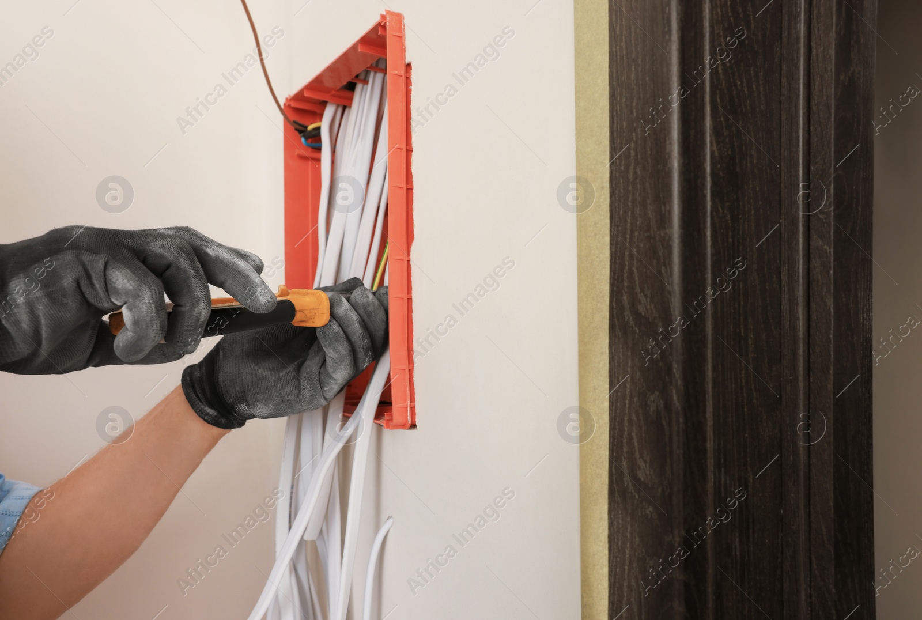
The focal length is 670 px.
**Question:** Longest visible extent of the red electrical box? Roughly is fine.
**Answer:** Probably 0.31 m.

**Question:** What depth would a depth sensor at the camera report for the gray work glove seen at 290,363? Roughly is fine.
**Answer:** Roughly 0.57 m from the viewpoint.

